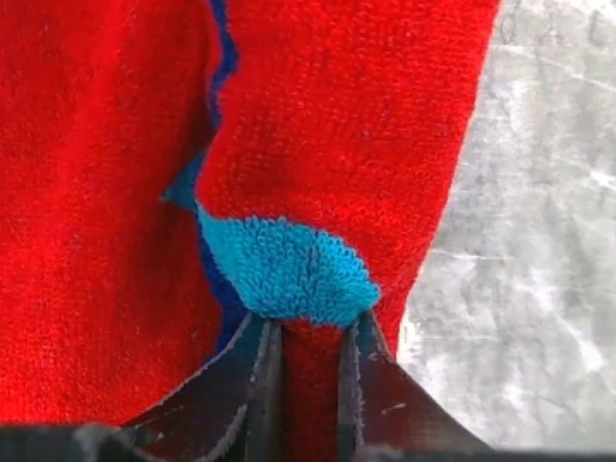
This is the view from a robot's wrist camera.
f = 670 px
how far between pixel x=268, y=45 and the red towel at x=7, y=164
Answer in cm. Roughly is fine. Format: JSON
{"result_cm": 6}
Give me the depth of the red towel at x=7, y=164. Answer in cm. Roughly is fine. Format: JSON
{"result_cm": 14}
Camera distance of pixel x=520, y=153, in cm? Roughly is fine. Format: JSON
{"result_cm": 16}
